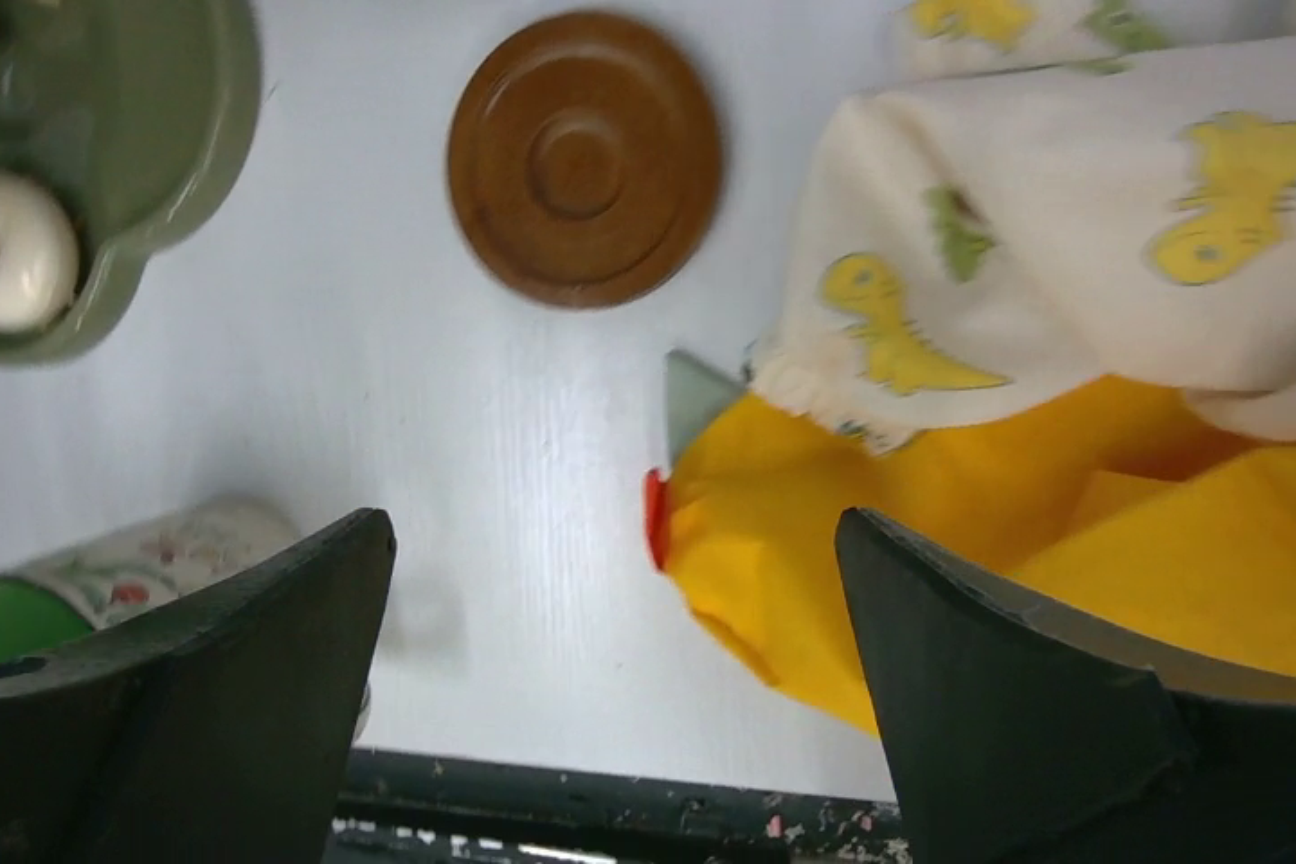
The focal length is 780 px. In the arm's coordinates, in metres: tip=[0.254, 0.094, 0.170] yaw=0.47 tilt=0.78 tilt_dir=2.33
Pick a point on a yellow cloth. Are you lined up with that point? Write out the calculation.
Yellow cloth: at (1199, 531)
Where the gripper would land, going straight down: (724, 424)
Offset right in the image ≈ 0.134 m
Offset up in the image ≈ -0.015 m
Image right, in the arm's axes = (cos(yaw), sin(yaw)) = (cos(0.47), sin(0.47)) = (0.892, 0.453)
Image up, in the arm's axes = (-sin(yaw), cos(yaw)) = (-0.453, 0.892)
Move = offset right × image right + offset up × image up = 0.134 × (0.892, 0.453) + (-0.015) × (-0.453, 0.892) = (0.126, 0.047) m
New position = tip + move = (0.254, 0.094) + (0.126, 0.047) = (0.380, 0.141) m
Length of the move = √(0.126² + 0.047²) = 0.134 m
Lined up (within 0.02 m)? 0.134 ≥ 0.02, so no
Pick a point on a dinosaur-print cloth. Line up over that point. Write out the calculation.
Dinosaur-print cloth: at (1071, 225)
Where the gripper would land, going straight down: (724, 424)
Offset right in the image ≈ 0.096 m
Offset up in the image ≈ 0.062 m
Image right, in the arm's axes = (cos(yaw), sin(yaw)) = (cos(0.47), sin(0.47)) = (0.892, 0.453)
Image up, in the arm's axes = (-sin(yaw), cos(yaw)) = (-0.453, 0.892)
Move = offset right × image right + offset up × image up = 0.096 × (0.892, 0.453) + 0.062 × (-0.453, 0.892) = (0.058, 0.099) m
New position = tip + move = (0.254, 0.094) + (0.058, 0.099) = (0.312, 0.193) m
Length of the move = √(0.058² + 0.099²) = 0.115 m
Lined up before the move (within 0.02 m)? 0.115 ≥ 0.02, so no
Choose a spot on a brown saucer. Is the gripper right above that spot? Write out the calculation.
Brown saucer: at (584, 130)
Where the gripper would land, going straight down: (724, 424)
Offset right in the image ≈ -0.056 m
Offset up in the image ≈ 0.109 m
Image right, in the arm's axes = (cos(yaw), sin(yaw)) = (cos(0.47), sin(0.47)) = (0.892, 0.453)
Image up, in the arm's axes = (-sin(yaw), cos(yaw)) = (-0.453, 0.892)
Move = offset right × image right + offset up × image up = -0.056 × (0.892, 0.453) + 0.109 × (-0.453, 0.892) = (-0.099, 0.072) m
New position = tip + move = (0.254, 0.094) + (-0.099, 0.072) = (0.155, 0.166) m
Length of the move = √((-0.099)² + 0.072²) = 0.122 m
Lined up (within 0.02 m)? 0.122 ≥ 0.02, so no
